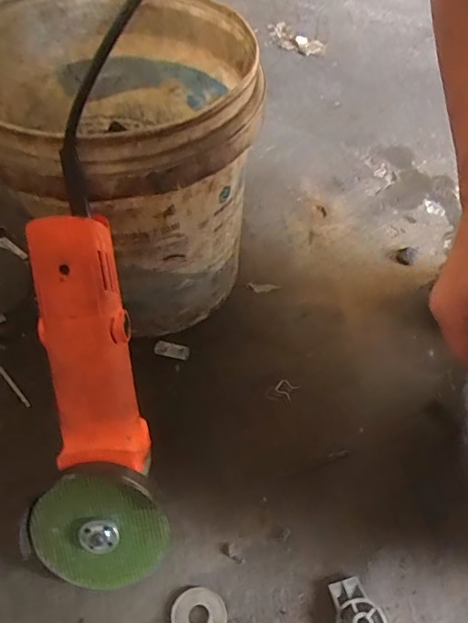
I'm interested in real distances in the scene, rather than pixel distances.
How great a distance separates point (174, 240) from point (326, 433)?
23.5cm

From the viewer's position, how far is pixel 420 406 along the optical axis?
503 mm

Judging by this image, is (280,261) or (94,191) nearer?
(94,191)

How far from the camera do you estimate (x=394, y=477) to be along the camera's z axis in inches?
17.90

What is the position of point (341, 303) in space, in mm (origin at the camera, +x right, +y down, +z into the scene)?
(129, -8, 597)

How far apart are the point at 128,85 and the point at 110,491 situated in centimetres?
43.5

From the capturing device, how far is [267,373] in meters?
0.544

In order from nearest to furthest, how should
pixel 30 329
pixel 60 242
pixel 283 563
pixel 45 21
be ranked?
pixel 60 242
pixel 283 563
pixel 45 21
pixel 30 329

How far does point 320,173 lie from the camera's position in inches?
29.69

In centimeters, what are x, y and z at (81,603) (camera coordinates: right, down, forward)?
(-12.2, 23.5, 39.2)

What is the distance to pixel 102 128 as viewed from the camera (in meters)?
0.607

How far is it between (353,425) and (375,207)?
1.125 ft

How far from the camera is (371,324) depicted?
57.8 cm

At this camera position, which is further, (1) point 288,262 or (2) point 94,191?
(1) point 288,262

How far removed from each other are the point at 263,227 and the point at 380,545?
42.0cm

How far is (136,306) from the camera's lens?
19.96 inches

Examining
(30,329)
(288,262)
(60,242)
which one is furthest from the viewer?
(288,262)

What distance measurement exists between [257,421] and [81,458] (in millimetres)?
187

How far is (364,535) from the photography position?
1.389 feet

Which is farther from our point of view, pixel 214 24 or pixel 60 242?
pixel 214 24

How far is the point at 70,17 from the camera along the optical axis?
50.6 cm

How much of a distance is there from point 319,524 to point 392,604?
0.274ft

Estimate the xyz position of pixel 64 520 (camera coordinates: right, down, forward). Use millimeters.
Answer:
(-130, 161, 378)
